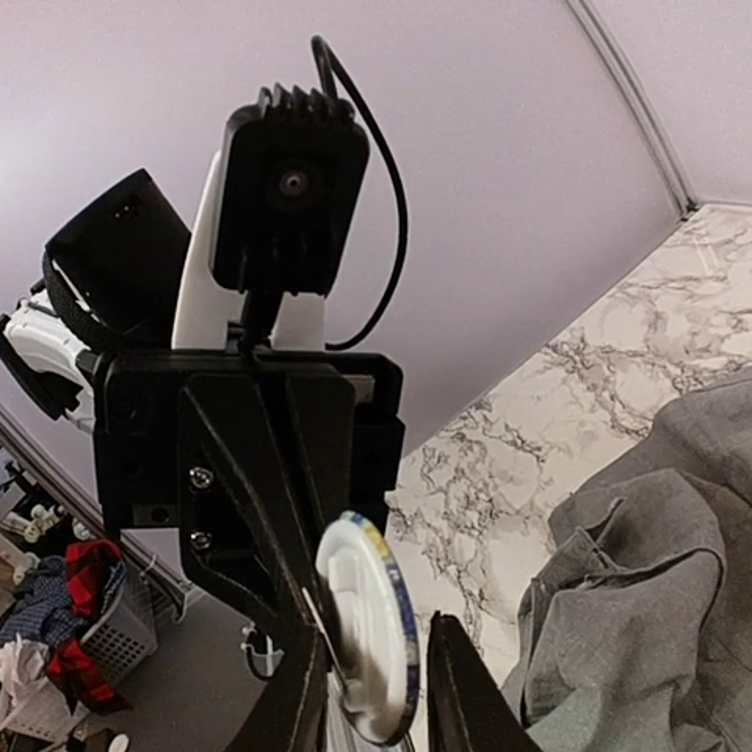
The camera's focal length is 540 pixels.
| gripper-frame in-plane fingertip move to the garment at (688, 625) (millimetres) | 144 right, then 99 down |
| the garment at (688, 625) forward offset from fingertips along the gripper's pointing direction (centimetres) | 6.2 |
